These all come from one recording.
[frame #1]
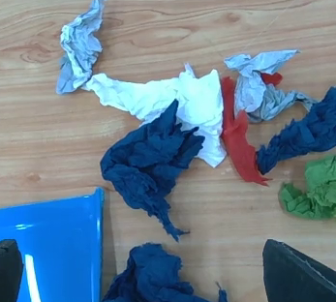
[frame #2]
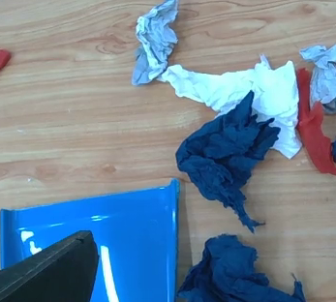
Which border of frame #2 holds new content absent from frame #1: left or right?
left
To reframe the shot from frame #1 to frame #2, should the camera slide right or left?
left
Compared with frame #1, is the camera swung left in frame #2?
yes
